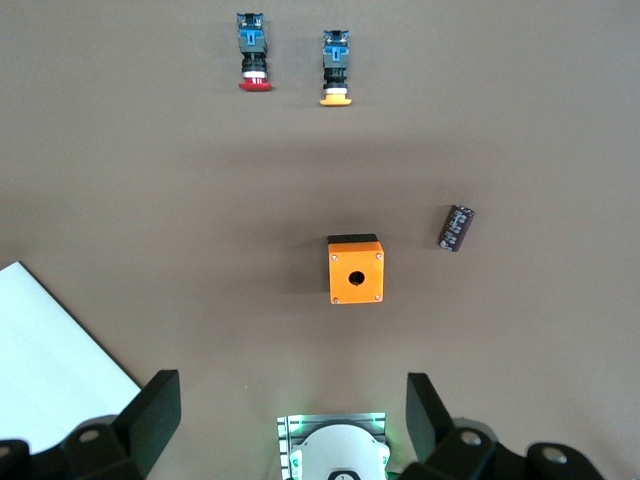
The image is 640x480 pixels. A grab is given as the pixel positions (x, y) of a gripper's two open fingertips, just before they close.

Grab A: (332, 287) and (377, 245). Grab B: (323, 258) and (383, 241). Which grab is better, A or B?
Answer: B

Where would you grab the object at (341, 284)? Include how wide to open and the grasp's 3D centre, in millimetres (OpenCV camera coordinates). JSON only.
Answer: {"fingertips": [[322, 269], [385, 266]], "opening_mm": 90, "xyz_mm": [45, 37, 549]}

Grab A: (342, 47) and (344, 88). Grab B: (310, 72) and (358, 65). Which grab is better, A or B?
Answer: B

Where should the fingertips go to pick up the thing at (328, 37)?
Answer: [[314, 68], [353, 69]]

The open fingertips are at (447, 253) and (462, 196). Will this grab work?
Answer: Yes

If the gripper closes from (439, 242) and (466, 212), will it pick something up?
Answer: No

